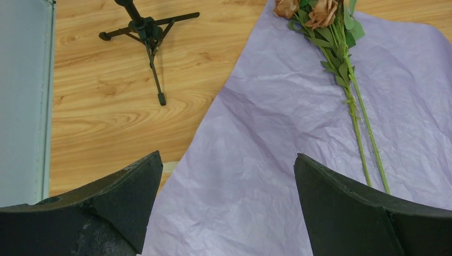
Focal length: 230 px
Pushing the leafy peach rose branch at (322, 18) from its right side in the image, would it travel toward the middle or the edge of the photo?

The middle.

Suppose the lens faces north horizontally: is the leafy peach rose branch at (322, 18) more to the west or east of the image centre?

East.

